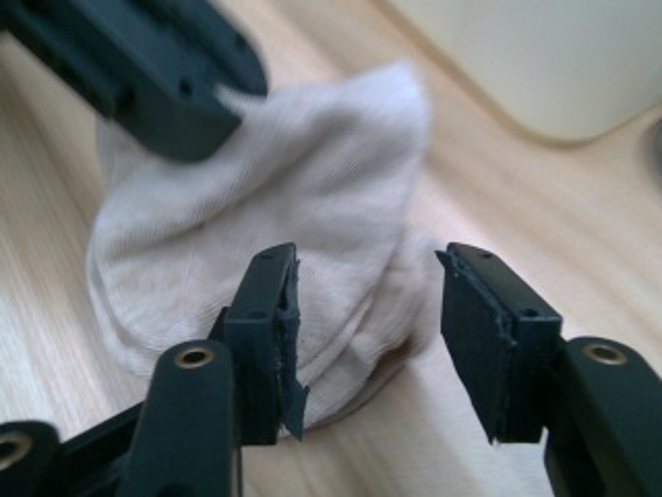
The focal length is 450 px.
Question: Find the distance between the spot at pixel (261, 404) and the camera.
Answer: 64 mm

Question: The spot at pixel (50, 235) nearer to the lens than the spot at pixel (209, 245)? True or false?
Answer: false

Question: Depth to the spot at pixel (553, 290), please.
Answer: 136 mm

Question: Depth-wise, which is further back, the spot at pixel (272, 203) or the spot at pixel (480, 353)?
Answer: the spot at pixel (272, 203)

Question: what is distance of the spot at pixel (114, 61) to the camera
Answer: 80 mm

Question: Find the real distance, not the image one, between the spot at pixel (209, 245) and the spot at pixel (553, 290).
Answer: 102 mm

